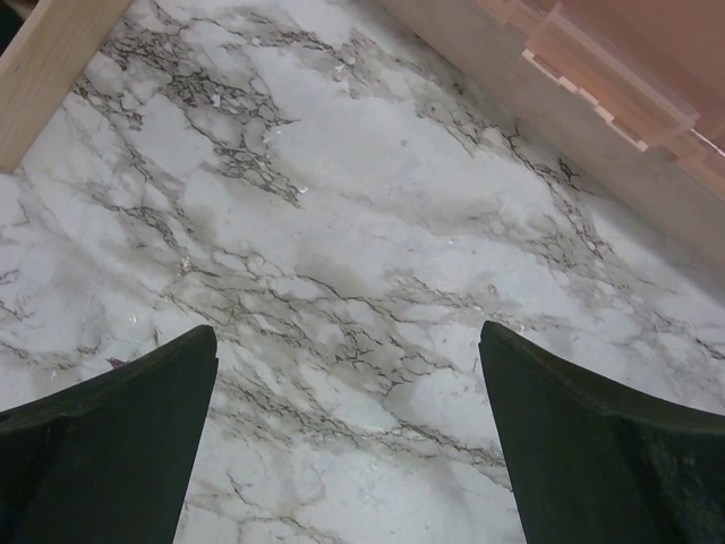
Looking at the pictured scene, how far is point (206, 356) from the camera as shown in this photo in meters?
0.14

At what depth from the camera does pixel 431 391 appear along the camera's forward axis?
0.30 metres

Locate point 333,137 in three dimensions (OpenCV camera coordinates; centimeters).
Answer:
(-2.1, -9.2, 29.8)

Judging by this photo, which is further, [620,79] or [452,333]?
[452,333]

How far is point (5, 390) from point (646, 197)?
0.44m

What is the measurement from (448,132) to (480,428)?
202mm

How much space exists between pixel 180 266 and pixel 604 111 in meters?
0.27

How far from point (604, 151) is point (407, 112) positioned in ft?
0.41

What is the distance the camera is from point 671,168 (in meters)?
0.20

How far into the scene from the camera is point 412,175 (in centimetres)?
29.7

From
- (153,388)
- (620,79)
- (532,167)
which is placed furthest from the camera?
(532,167)

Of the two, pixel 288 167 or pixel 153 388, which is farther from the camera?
pixel 288 167

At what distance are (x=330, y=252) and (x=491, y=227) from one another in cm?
10.9

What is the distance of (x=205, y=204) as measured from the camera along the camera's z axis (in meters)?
0.30

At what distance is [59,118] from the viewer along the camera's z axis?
1.001ft

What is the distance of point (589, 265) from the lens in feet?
0.97

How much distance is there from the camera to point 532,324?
0.30 meters

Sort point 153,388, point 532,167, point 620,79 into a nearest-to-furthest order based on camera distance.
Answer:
point 153,388, point 620,79, point 532,167

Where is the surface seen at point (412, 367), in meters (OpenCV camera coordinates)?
(0.032, 0.063, 0.303)

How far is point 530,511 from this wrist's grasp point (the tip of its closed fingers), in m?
0.07

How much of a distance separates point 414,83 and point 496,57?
76 mm

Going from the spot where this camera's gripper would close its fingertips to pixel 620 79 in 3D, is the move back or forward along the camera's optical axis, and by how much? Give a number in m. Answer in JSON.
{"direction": "forward", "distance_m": 0.021}

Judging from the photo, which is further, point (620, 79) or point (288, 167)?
point (288, 167)

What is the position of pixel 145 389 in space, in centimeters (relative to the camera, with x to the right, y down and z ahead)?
(-4.9, 2.6, 9.9)

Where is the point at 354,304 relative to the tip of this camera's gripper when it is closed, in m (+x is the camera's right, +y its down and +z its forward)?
(-0.002, 0.001, 0.153)

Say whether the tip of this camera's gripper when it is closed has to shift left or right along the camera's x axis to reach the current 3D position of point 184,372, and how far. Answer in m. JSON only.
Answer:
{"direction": "left", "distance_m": 0.043}

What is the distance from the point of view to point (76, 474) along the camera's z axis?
0.07 m
